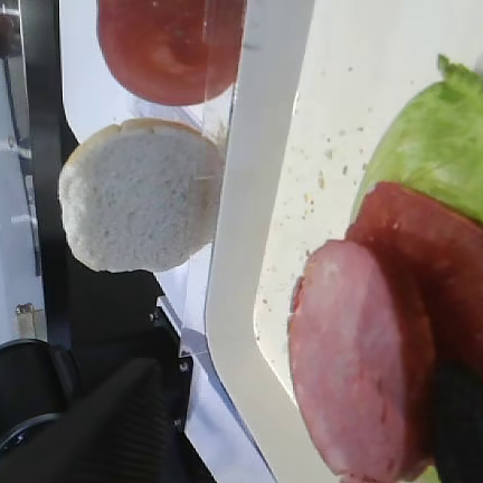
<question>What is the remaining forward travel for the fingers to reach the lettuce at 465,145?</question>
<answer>Roughly 29 mm.</answer>
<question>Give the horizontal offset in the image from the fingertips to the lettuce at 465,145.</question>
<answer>Right: 41 mm.</answer>
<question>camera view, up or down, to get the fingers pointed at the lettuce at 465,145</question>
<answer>Up.</answer>
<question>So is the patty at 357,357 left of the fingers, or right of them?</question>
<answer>Right.</answer>
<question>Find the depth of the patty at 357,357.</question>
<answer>Roughly 122 mm.</answer>
